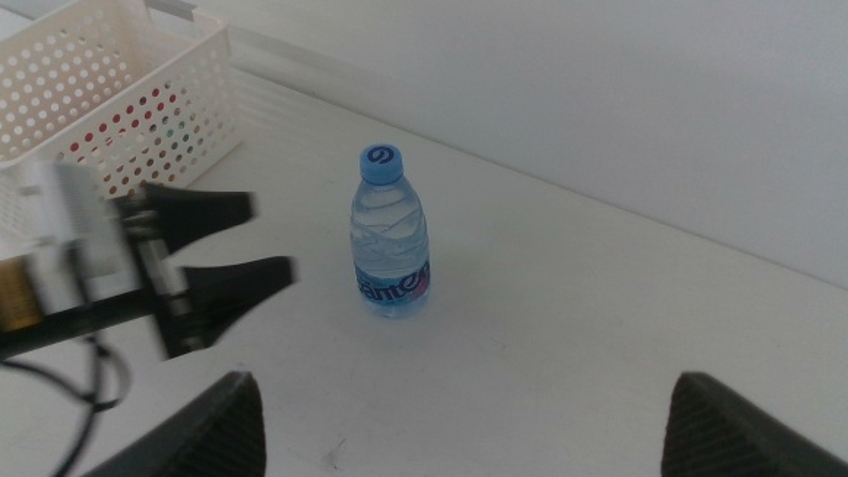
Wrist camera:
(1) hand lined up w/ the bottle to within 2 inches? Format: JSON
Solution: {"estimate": false}
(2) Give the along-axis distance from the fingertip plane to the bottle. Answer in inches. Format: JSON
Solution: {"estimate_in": 14.8}
